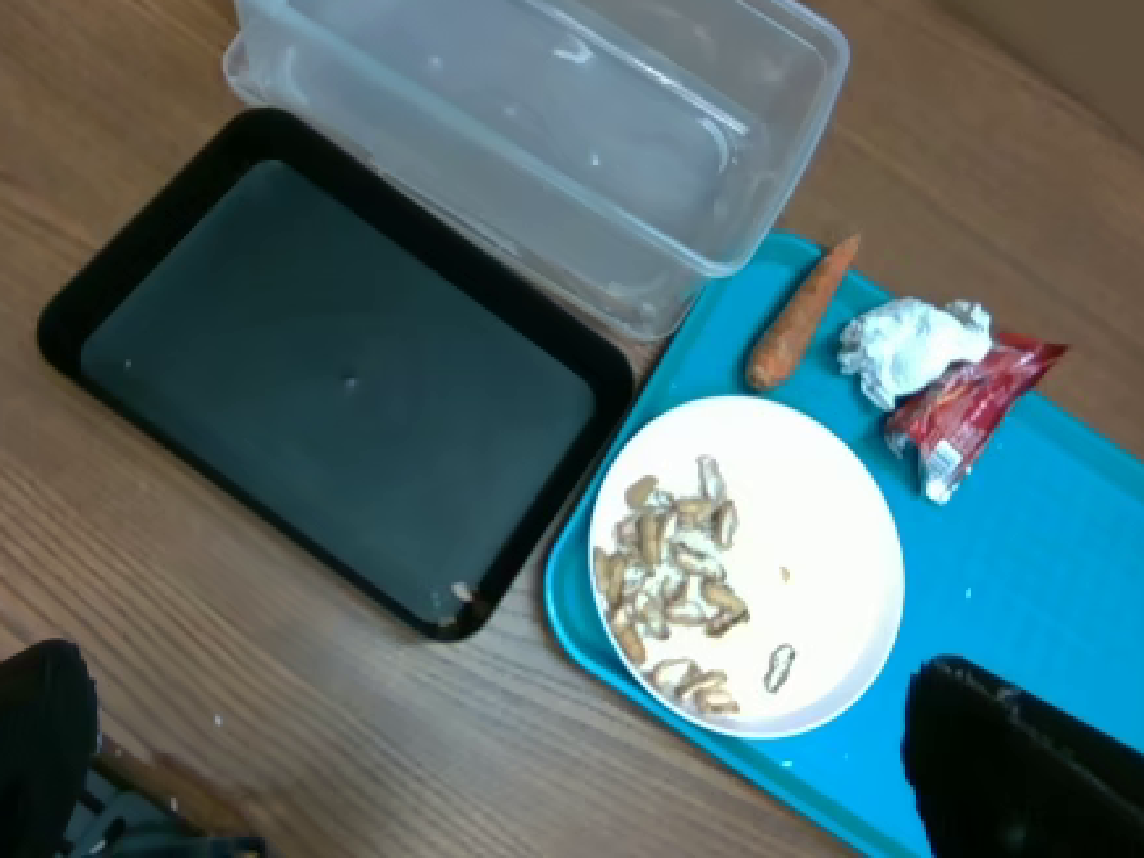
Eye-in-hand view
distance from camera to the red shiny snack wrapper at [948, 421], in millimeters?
514 millimeters.

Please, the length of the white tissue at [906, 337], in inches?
3.5 inches.

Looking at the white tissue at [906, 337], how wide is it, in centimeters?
5.3 centimeters.

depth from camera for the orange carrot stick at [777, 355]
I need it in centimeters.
50.4 centimeters.

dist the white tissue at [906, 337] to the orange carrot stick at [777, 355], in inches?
3.2 inches.

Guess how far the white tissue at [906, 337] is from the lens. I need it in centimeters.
51.2 centimeters.

